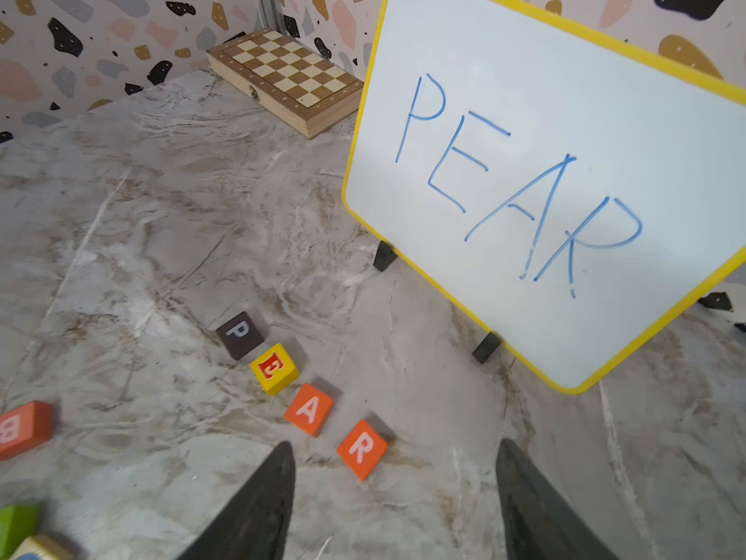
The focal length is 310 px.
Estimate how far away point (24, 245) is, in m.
0.337
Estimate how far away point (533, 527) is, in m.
0.072
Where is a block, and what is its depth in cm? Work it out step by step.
Pixel: (311, 407)
Edge pixels: (294, 399), (325, 419)
Size in the image = sqrt((325 - 294)^2 + (419 - 399)^2) = 37 px
True size: about 3.0 cm
Distance from the camera = focal length * true size / size in the image = 310 * 3.0 / 37 = 25.1 cm
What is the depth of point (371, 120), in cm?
30.2
